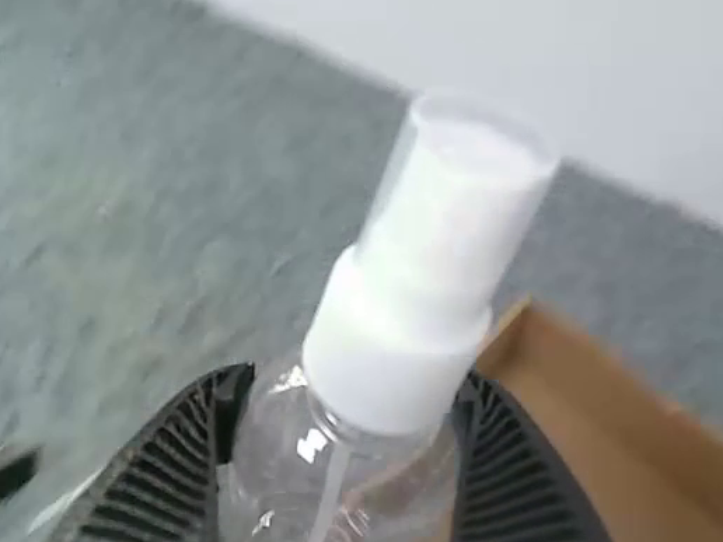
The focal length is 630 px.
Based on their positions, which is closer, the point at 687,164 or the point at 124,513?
the point at 124,513

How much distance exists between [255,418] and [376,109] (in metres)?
0.408

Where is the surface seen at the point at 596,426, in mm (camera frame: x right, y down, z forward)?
(130, 86, 355)

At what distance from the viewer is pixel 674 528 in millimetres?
328

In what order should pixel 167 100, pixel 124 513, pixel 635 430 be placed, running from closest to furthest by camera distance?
pixel 124 513 → pixel 635 430 → pixel 167 100

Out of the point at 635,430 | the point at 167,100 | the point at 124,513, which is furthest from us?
the point at 167,100

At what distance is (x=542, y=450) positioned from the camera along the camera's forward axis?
0.101 m

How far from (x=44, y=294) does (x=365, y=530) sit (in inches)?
13.11

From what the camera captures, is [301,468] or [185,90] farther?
[185,90]

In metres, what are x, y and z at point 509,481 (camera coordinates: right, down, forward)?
(0.022, 0.032, 0.096)

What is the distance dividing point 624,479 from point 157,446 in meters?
0.308

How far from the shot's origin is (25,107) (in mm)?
469

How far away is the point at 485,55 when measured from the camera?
448mm

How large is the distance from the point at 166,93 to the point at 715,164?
395 millimetres

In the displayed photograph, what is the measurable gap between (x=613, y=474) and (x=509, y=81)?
27.0 cm

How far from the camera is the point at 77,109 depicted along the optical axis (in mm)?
467

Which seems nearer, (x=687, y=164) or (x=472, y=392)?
(x=472, y=392)

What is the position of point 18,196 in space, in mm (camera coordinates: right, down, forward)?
(-225, -49, 419)

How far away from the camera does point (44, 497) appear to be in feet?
1.028

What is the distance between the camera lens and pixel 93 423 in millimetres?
338

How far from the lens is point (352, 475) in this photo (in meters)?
0.110

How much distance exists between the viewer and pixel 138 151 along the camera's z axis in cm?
44.3

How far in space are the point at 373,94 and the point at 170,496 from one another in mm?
446
